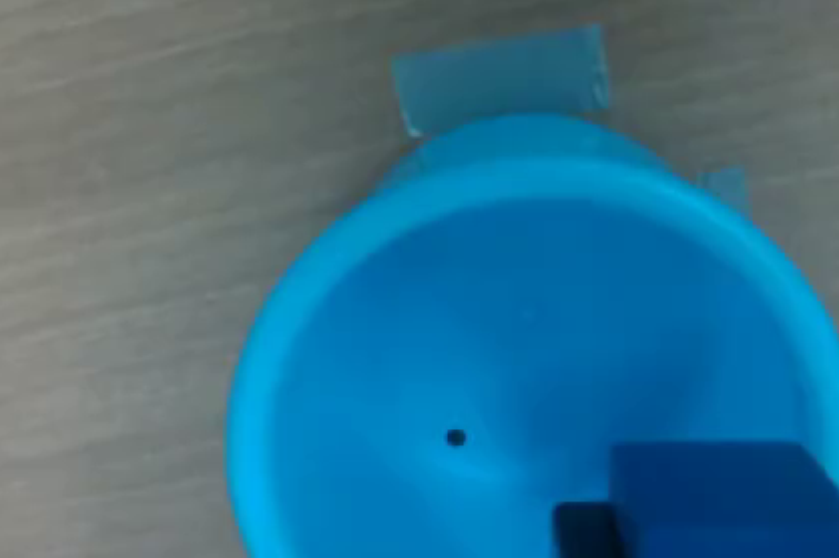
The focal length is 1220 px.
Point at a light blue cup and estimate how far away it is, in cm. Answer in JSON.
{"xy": [536, 302], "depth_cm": 26.2}
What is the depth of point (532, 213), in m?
0.25
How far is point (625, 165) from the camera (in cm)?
18.3
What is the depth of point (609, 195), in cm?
18.4
